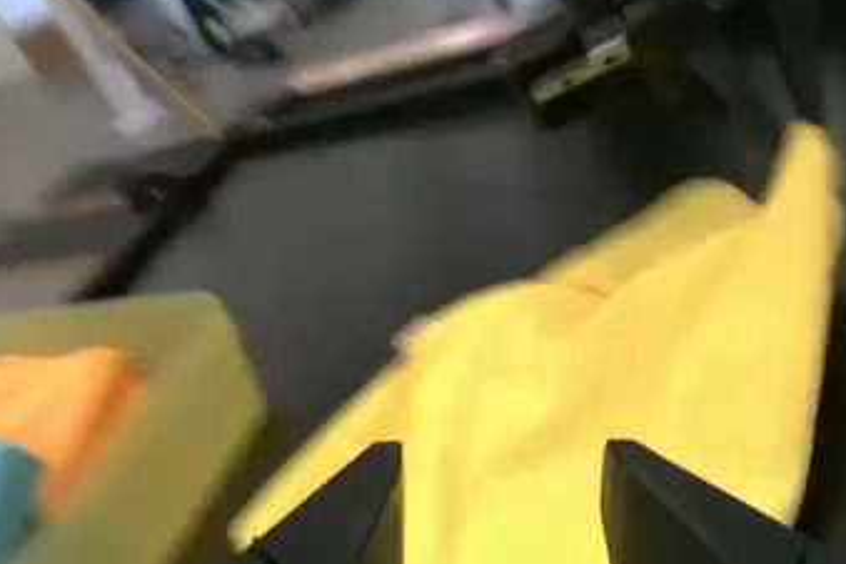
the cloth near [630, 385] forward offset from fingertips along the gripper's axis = 20 centimetres.
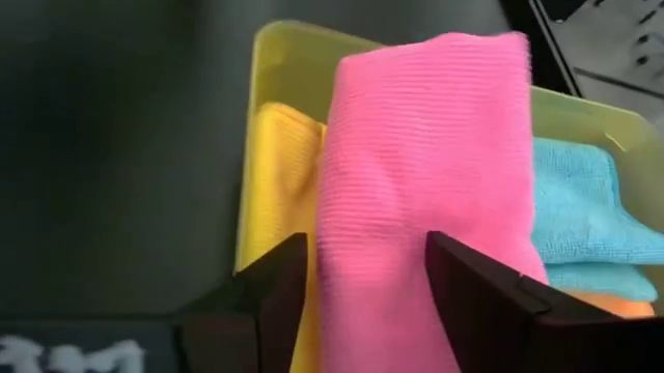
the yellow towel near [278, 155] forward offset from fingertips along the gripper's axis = 3 centimetres.
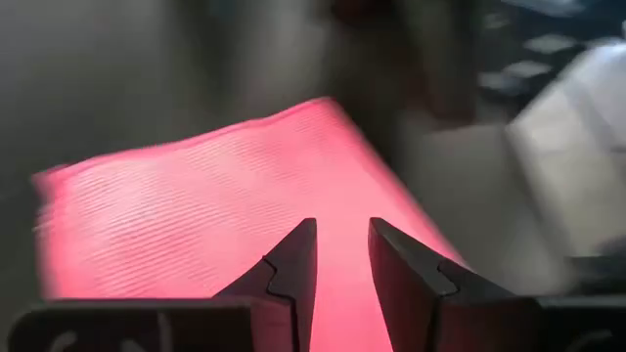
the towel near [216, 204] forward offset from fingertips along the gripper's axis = 6 centimetres.
